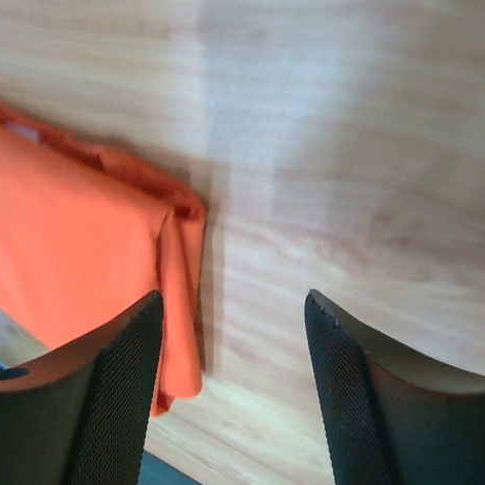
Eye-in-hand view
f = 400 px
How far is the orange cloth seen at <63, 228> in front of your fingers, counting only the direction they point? 0.060m
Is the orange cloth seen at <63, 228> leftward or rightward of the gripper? Left
